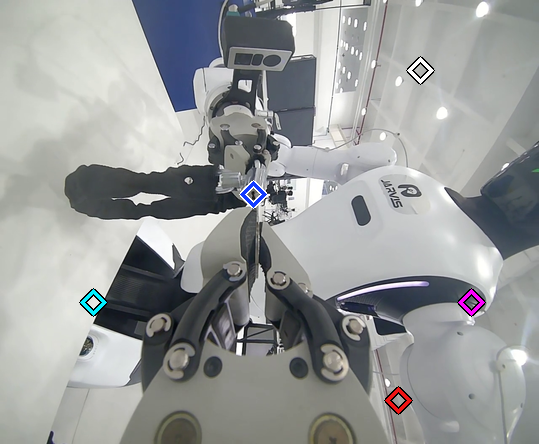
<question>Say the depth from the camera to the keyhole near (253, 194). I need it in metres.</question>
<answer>0.166 meters</answer>
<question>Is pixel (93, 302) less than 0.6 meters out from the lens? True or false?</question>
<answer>true</answer>
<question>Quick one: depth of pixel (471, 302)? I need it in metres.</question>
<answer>0.267 meters</answer>
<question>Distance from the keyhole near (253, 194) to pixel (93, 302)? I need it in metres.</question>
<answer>0.290 meters</answer>
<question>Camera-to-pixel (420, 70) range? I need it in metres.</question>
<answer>3.831 meters</answer>
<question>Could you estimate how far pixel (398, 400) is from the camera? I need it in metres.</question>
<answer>3.592 meters</answer>
